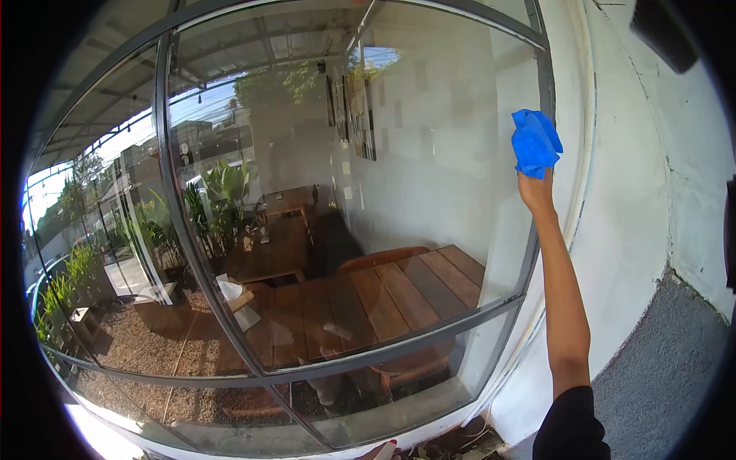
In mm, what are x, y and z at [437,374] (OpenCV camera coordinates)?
(335, 854, 1211)

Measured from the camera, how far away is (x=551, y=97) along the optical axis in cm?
30.8

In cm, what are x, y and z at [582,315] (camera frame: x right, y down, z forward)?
(30.1, 12.4, 24.1)

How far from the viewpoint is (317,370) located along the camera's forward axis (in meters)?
0.378

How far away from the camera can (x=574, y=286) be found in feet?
0.847

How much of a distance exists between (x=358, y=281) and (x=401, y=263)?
0.197m

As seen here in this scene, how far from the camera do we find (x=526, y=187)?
0.304 m

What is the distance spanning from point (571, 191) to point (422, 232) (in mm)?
983

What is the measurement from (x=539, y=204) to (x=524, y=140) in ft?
0.323

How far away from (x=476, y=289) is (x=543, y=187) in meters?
0.564

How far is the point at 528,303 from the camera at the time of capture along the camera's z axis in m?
0.522

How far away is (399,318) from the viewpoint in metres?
0.680

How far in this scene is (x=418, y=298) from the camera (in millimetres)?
761

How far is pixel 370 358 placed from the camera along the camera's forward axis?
40.2cm

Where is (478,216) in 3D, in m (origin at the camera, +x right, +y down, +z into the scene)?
(0.384, -0.065, 0.888)

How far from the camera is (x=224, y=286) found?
0.614 metres

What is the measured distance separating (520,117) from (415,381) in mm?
1399
